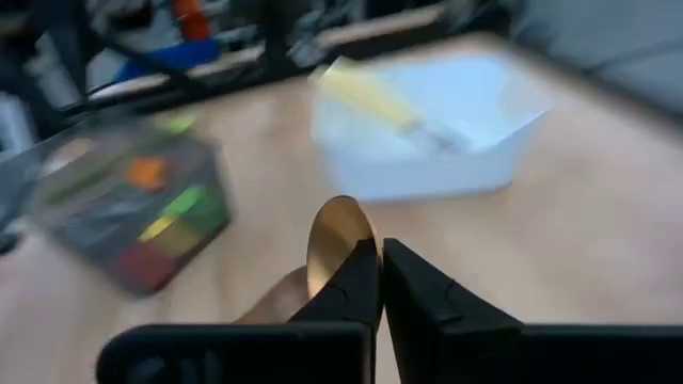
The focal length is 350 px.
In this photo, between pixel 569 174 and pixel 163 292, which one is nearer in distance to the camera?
pixel 163 292

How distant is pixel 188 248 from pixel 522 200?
308 mm

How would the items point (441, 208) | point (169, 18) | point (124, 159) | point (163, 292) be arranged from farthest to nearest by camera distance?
1. point (169, 18)
2. point (124, 159)
3. point (441, 208)
4. point (163, 292)

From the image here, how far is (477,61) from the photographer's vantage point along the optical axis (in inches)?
14.58

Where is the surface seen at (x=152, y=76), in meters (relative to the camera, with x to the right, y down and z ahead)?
(-0.334, -0.205, 0.597)

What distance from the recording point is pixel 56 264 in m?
0.327

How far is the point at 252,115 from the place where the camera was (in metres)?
0.501

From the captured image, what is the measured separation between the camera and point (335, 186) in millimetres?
367

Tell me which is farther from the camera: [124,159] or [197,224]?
[124,159]

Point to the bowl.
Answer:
(340, 251)

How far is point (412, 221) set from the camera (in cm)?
31.8

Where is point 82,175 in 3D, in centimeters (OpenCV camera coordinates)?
(-27.7, -1.9, 36.3)

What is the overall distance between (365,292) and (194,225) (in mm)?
269

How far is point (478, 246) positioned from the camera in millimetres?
289

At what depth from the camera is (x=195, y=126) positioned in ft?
1.621

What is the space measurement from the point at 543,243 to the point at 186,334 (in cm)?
30.9

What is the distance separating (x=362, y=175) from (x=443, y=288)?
248 mm

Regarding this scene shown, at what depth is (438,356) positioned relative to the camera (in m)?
0.058
